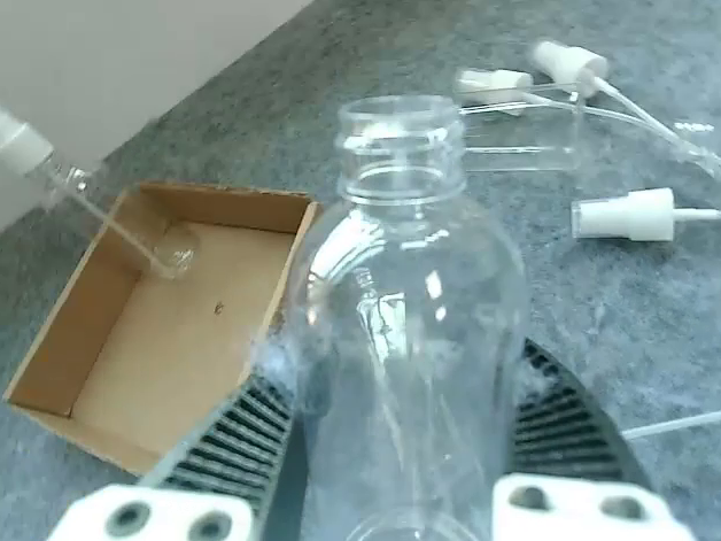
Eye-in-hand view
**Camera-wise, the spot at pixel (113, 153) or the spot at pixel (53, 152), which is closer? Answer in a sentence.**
From the camera's viewpoint, the closer of the spot at pixel (113, 153) and the spot at pixel (53, 152) is the spot at pixel (53, 152).

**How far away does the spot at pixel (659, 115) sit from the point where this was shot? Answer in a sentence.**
Relative to the camera, the spot at pixel (659, 115) sits at a depth of 10.3 in.

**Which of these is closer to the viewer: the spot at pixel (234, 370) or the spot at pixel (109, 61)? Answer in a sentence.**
Of the spot at pixel (234, 370) and the spot at pixel (109, 61), nearest the camera position is the spot at pixel (234, 370).

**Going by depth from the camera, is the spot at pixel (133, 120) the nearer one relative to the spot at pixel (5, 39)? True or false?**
false

